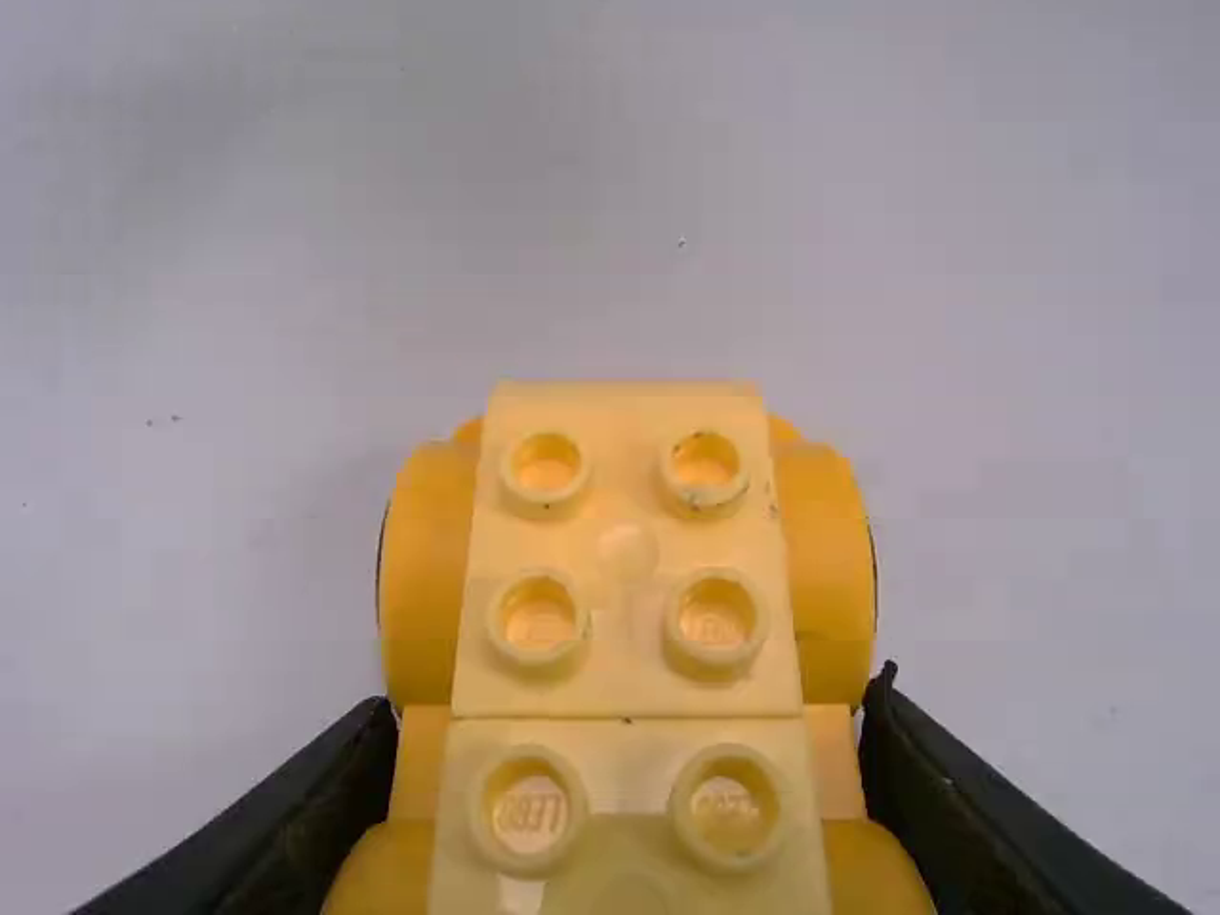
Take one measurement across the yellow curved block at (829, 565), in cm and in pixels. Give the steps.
Actual size ≈ 3.1 cm
Edge pixels: (814, 444), (847, 703)
Apparent size = √((847 − 814)² + (703 − 444)²) = 261 px
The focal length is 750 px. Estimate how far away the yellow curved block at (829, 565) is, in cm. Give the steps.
Distance from the camera = focal length × actual size ÷ apparent size = 750 × 3.1 ÷ 261 = 8.9 cm
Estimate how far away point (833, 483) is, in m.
0.09
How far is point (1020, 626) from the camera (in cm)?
11.3
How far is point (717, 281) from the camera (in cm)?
15.0
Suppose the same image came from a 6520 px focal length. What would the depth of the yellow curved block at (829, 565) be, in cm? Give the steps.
Distance from the camera = focal length × actual size ÷ apparent size = 6520 × 3.1 ÷ 261 = 77.4 cm
